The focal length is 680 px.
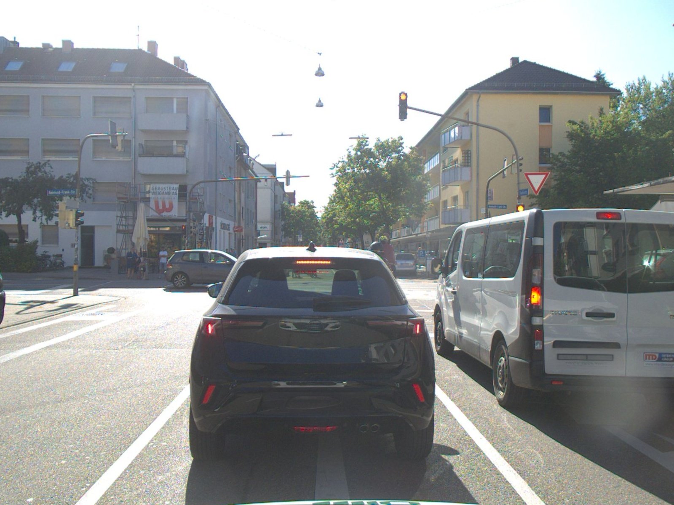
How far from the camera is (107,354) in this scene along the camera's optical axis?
10.0 m

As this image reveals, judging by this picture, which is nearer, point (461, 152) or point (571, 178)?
point (571, 178)

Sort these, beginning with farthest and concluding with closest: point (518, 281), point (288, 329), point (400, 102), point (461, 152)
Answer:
point (461, 152), point (400, 102), point (518, 281), point (288, 329)

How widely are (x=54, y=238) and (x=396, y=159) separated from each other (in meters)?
25.8

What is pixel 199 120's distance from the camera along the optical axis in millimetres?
46635

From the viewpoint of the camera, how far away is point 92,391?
750 cm

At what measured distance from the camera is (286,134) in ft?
153

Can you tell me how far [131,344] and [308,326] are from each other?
754cm

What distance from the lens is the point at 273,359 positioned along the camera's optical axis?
443 centimetres

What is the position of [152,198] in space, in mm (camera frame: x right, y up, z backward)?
(-11966, 3314, -44071)

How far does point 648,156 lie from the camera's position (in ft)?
138

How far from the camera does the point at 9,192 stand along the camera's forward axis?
37455 millimetres

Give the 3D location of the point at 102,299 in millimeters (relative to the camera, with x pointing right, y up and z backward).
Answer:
(-7483, -1435, -21695)

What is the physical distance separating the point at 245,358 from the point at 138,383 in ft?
12.4

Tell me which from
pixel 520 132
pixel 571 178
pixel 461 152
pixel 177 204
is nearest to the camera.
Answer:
pixel 571 178

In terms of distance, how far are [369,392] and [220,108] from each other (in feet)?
165

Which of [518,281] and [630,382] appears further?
[518,281]

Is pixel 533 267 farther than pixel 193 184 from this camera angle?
No

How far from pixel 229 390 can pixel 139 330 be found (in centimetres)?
913

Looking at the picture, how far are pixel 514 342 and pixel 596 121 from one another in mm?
44830

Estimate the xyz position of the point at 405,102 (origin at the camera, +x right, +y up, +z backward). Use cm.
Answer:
(222, 465, -2216)

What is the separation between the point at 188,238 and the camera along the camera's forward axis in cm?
4388

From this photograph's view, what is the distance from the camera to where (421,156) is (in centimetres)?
7115
